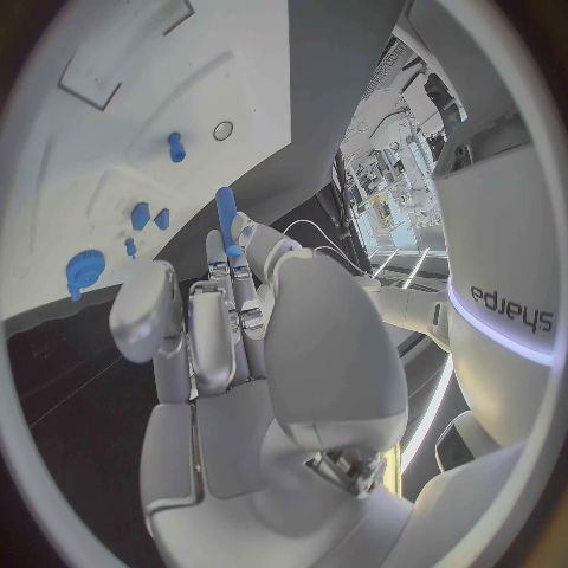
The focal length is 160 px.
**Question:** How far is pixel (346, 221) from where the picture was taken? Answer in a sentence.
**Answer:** Measured from the camera, pixel (346, 221) is 66.2 cm away.

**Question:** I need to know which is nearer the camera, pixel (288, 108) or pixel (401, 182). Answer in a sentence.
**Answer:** Looking at pixel (288, 108) and pixel (401, 182), what sits nearer the lens is pixel (288, 108).

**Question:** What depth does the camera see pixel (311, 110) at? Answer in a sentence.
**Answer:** Along the camera's viewing axis, pixel (311, 110) is 17.3 cm out.

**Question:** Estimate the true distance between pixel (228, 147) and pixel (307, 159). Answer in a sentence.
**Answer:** The distance from pixel (228, 147) to pixel (307, 159) is 20.9 cm.

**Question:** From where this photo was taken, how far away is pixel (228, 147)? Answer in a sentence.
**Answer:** The range from the camera to pixel (228, 147) is 16.0 cm.

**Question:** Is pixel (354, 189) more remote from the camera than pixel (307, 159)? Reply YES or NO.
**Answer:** YES

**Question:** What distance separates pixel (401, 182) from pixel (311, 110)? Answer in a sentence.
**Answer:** Pixel (401, 182) and pixel (311, 110) sit about 353.4 cm from each other.

